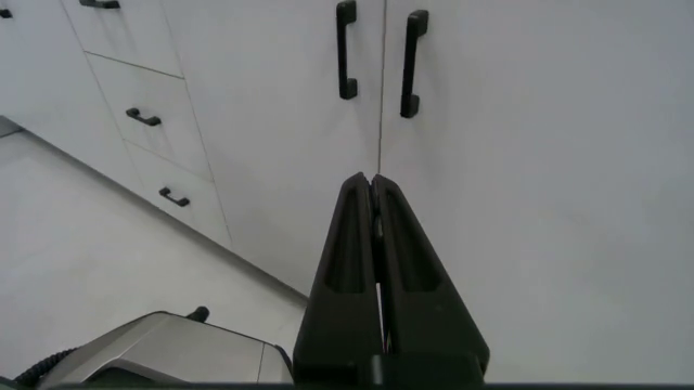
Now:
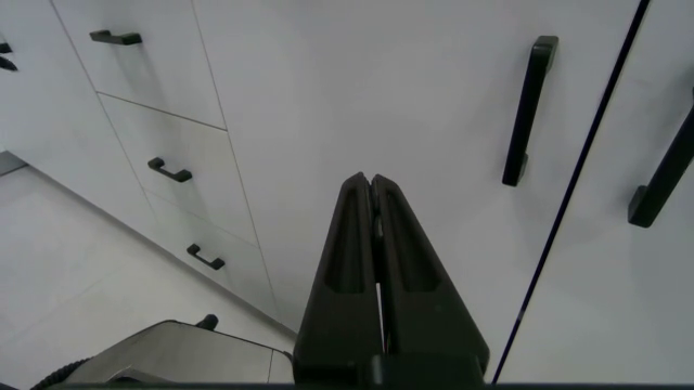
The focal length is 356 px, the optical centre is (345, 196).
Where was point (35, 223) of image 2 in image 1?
[27, 178]
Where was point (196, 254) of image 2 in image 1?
[167, 195]
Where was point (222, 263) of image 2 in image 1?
[187, 201]
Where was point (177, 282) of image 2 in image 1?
[152, 227]
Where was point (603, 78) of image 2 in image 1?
[382, 25]
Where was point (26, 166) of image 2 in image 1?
[21, 130]
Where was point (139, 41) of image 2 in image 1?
[117, 6]
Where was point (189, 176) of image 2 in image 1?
[158, 121]
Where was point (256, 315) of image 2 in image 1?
[218, 253]
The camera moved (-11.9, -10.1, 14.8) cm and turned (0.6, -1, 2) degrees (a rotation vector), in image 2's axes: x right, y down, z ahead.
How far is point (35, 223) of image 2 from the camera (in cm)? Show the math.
In image 1: (27, 178)
Lens distortion: small
Without the rotation = (27, 178) rotated by (-0.6, 1, -2) degrees = (38, 193)
Parallax in y = 193 - 223 = -30 px
Pixels from centre = 193 - 196 = -3 px
Depth = (focal length * move down - pixels from centre * move ahead) / parallax = (356 * (-10.1) - (-3) * 14.8) / (-30) = (-3595.6 - (-44.4)) / (-30) = -3551.2 / (-30) = 118.4 cm
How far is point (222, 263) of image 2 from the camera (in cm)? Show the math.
In image 1: (187, 201)
Lens distortion: small
Without the rotation = (187, 201) rotated by (-0.6, 1, -2) degrees = (195, 210)
Parallax in y = 210 - 263 = -53 px
Pixels from centre = 210 - 196 = 14 px
Depth = (focal length * move down - pixels from centre * move ahead) / parallax = (356 * (-10.1) - 14 * 14.8) / (-53) = (-3595.6 - 207.2) / (-53) = -3802.8 / (-53) = 71.8 cm
